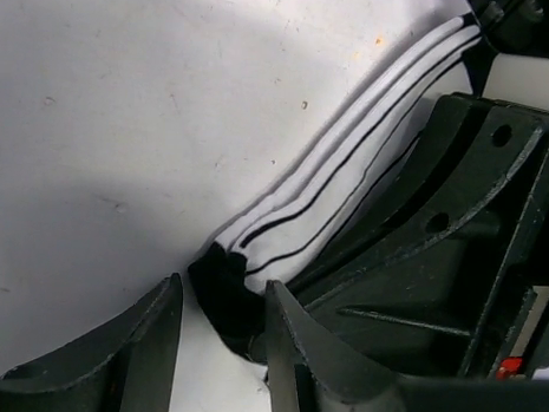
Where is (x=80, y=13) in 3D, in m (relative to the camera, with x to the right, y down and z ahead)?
(-0.043, -0.043, 0.102)

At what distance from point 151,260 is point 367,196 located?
0.311 ft

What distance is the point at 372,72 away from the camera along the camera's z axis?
184 mm

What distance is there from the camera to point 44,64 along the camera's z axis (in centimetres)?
10.0

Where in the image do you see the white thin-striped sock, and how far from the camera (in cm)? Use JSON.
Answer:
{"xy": [335, 171], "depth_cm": 17.9}

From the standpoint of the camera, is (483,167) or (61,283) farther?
(483,167)

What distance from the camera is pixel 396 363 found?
0.571 feet

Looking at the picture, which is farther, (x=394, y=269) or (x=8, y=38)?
(x=394, y=269)

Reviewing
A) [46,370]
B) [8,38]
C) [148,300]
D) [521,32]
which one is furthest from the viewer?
[521,32]

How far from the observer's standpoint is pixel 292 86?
156 millimetres

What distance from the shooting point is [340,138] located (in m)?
0.18

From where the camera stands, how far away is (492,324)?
6.46 inches

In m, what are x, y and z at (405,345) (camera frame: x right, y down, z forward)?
(0.050, 0.053, 0.178)

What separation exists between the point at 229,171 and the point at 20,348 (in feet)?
0.26

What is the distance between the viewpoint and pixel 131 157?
12.3 centimetres

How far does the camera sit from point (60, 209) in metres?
0.11

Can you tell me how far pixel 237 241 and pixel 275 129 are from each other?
4.0 centimetres

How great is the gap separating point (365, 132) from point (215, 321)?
0.09 meters
